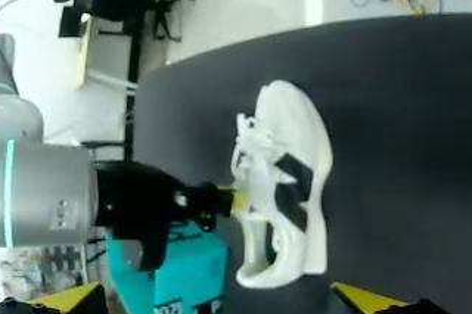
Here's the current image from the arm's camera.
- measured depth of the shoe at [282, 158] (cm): 40.4
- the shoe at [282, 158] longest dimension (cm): 28.5
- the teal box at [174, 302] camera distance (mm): 578
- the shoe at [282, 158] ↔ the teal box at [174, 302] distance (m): 0.371
